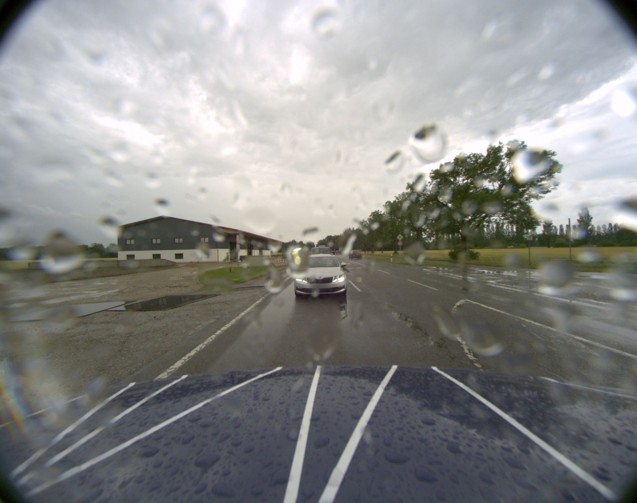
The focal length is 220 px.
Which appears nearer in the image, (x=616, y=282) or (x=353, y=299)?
(x=353, y=299)

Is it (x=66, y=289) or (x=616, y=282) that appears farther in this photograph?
(x=66, y=289)

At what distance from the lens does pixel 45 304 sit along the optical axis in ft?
35.7

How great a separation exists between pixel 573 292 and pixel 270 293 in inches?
451

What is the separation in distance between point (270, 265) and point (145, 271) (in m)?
16.4

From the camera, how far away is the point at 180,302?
8.91 m

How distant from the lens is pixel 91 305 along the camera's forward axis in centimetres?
1006

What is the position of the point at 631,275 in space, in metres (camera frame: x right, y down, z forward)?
(18.95, 1.28, 13.59)

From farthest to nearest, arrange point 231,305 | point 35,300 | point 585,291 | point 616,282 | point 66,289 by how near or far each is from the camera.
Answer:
1. point 66,289
2. point 35,300
3. point 616,282
4. point 585,291
5. point 231,305

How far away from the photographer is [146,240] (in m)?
49.8

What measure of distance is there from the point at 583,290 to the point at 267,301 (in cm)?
1226

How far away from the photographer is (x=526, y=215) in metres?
20.3

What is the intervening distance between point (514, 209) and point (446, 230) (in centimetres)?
696

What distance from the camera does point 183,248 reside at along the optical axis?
50028 mm

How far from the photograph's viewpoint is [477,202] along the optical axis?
20499 millimetres

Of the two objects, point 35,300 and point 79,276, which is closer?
point 35,300

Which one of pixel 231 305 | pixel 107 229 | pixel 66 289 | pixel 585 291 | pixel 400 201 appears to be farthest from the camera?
pixel 107 229

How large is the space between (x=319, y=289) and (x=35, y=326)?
926cm

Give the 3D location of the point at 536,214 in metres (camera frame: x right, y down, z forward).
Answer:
(19.55, -3.55, 20.18)

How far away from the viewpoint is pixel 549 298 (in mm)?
7340

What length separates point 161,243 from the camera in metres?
49.7

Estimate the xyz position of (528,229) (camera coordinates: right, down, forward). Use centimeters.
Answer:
(1940, -227, 2082)

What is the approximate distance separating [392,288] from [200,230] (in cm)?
5046
